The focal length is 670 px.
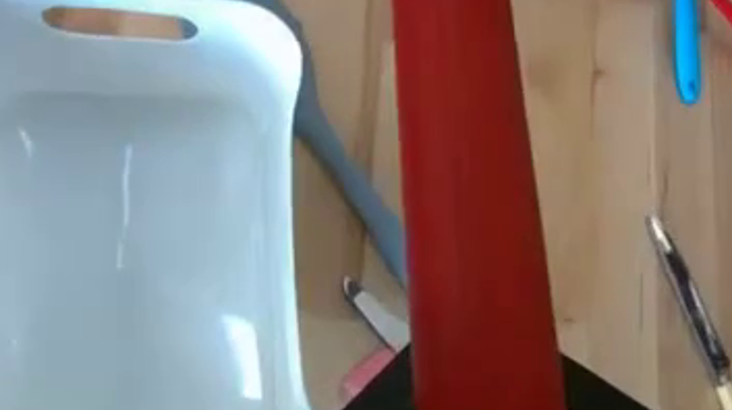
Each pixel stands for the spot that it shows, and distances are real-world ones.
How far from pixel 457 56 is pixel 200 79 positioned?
0.253 metres

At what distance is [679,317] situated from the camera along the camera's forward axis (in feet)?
1.232

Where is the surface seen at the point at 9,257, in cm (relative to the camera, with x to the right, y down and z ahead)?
(-15.3, 2.3, 30.0)

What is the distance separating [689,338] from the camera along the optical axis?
37.4cm

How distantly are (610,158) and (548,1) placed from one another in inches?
4.07

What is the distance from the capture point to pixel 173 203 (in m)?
0.324

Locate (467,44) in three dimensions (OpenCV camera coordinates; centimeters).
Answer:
(1.3, -2.1, 8.8)

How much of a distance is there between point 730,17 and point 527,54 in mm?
148

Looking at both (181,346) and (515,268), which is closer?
(515,268)

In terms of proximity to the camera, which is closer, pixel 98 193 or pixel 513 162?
pixel 513 162

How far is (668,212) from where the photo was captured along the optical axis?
1.288 ft

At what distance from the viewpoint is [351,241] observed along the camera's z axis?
1.118 feet

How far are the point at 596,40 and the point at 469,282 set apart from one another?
375 mm

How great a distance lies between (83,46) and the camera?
288 mm

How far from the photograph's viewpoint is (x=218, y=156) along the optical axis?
1.099 ft

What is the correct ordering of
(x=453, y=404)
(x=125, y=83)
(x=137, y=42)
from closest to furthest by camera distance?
1. (x=453, y=404)
2. (x=137, y=42)
3. (x=125, y=83)

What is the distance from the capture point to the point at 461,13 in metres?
0.090

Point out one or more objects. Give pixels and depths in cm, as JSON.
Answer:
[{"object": "white dish", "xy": [65, 270], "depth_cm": 30.4}]
